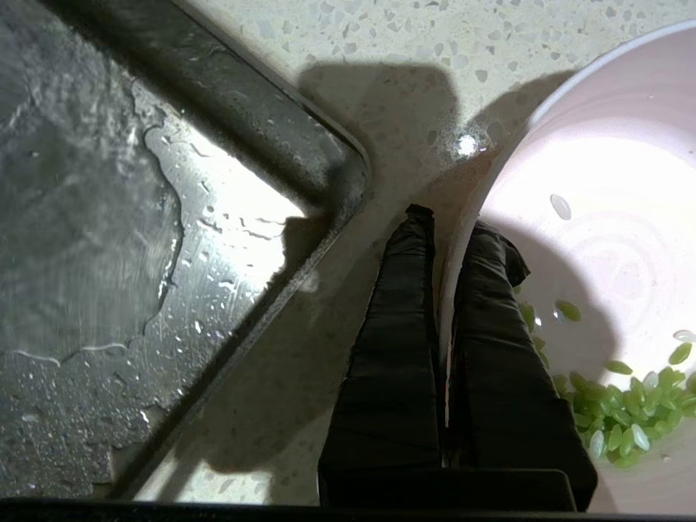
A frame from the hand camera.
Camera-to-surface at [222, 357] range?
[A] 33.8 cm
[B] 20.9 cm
A

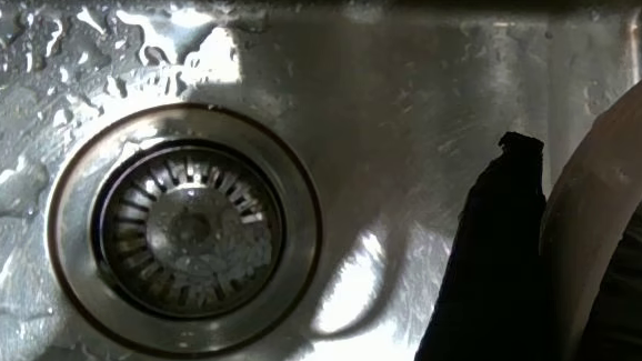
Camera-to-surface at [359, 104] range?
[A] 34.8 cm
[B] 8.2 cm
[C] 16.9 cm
A

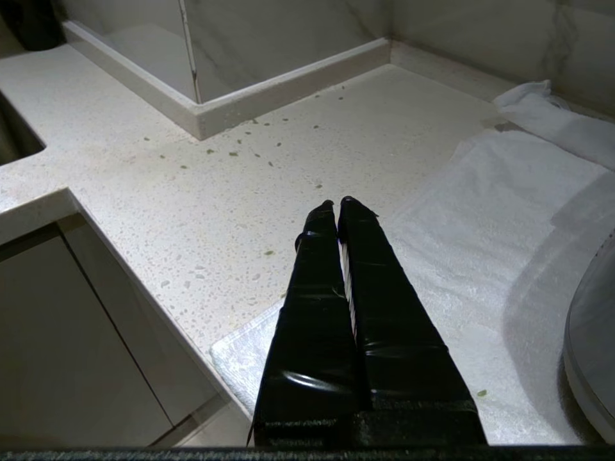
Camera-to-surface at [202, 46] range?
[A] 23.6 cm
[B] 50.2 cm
B

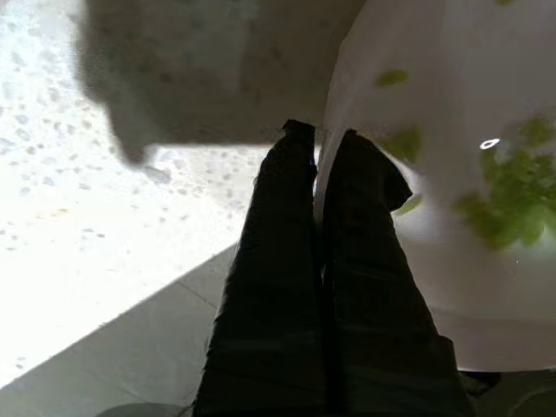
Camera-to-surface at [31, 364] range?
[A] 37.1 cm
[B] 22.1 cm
B

